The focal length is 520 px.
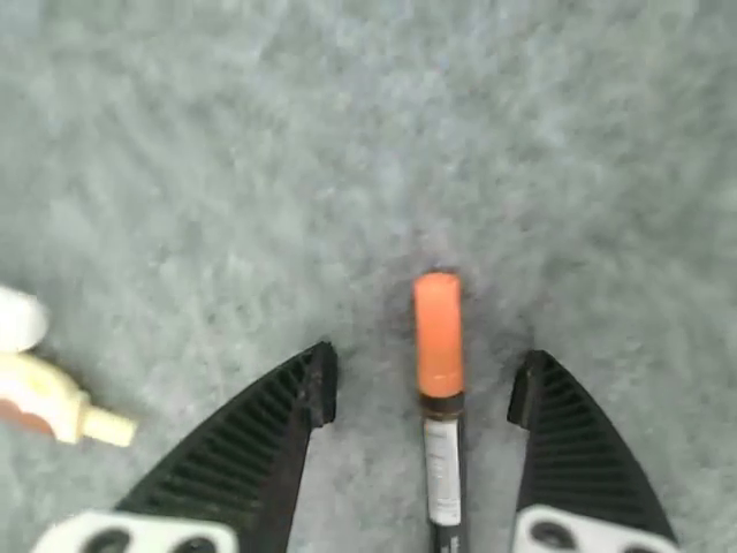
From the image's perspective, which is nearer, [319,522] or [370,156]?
[370,156]

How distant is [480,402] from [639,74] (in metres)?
0.080

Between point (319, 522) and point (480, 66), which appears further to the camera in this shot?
point (319, 522)

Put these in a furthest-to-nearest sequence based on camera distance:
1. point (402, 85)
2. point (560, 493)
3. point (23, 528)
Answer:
1. point (23, 528)
2. point (402, 85)
3. point (560, 493)

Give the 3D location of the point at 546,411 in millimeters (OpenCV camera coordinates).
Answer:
(33, 27, 102)

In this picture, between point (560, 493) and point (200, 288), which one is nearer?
point (560, 493)

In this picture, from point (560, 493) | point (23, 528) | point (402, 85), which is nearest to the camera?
point (560, 493)

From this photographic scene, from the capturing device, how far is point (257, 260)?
11.1 cm

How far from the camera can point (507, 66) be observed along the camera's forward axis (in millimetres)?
104

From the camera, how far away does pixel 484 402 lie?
126mm

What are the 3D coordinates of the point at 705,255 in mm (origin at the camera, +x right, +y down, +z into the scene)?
(75, -5, 120)

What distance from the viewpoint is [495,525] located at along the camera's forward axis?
0.449 feet

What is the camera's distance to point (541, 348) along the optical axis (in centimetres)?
12.3

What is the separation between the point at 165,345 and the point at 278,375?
1.06 inches

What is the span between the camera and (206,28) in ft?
0.320

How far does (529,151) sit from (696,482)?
0.101 m

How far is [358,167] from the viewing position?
107mm

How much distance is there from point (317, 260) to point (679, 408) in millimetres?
98

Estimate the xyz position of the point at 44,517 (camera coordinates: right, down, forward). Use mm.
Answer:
(-81, 58, 125)

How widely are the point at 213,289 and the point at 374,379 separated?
0.042 meters

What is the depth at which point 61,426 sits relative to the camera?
0.109 meters

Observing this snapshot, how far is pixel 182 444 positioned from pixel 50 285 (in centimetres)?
4.7

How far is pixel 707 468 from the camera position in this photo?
137 mm
